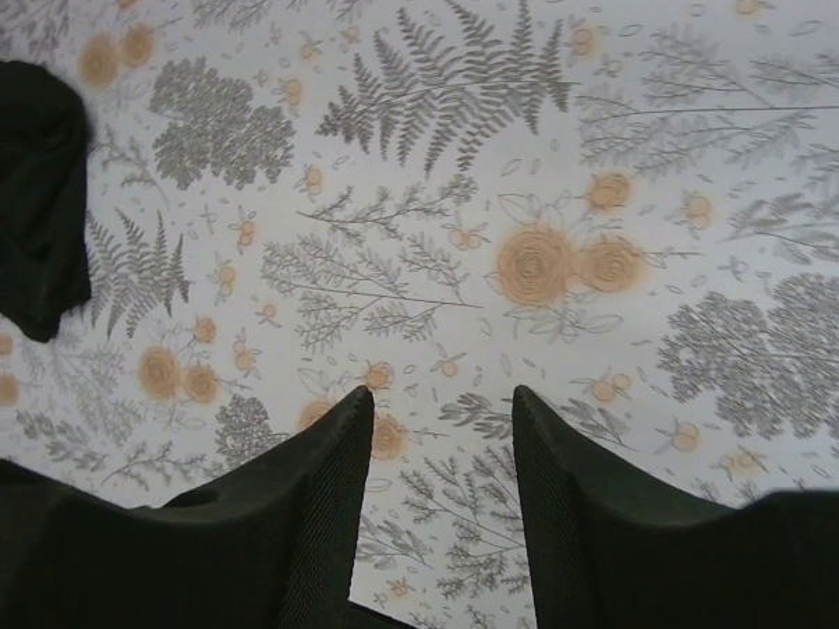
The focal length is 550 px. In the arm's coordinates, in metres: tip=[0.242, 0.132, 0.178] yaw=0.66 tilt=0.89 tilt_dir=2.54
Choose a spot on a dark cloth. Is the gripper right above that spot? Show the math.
Dark cloth: pixel (45, 271)
Going straight down, the gripper lands at: (550, 350)
Offset right in the image ≈ -0.389 m
Offset up in the image ≈ 0.050 m
Image right, in the arm's axes = (cos(yaw), sin(yaw)) = (cos(0.66), sin(0.66)) = (0.790, 0.613)
Image up, in the arm's axes = (-sin(yaw), cos(yaw)) = (-0.613, 0.790)
Move = offset right * image right + offset up * image up = -0.389 * (0.790, 0.613) + 0.050 * (-0.613, 0.790) = (-0.338, -0.199) m
Target = tip + move = (0.242, 0.132) + (-0.338, -0.199) = (-0.096, -0.067) m
Distance to move = sqrt((-0.338)^2 + (-0.199)^2) = 0.392 m
Lined up (within 0.02 m)? 0.392 >= 0.02, so no
